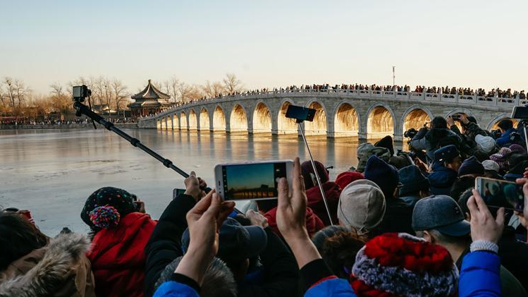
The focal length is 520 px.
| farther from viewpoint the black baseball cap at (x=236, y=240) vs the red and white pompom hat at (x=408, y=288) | the black baseball cap |
